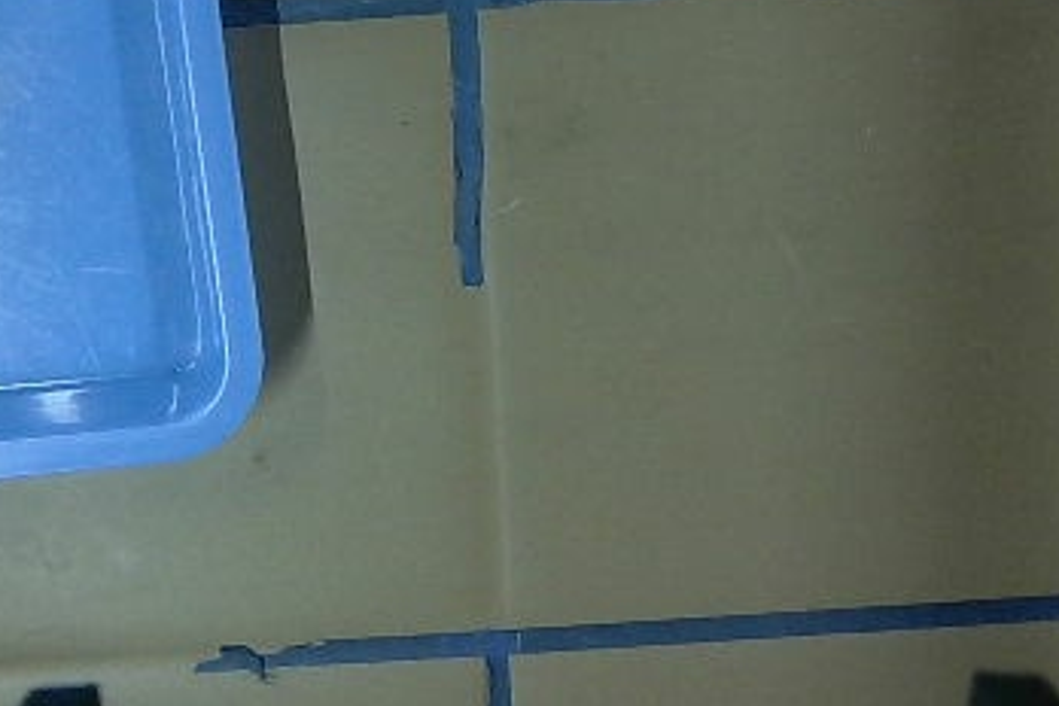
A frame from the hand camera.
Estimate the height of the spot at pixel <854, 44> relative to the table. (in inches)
0.0

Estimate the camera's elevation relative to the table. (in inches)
19.1

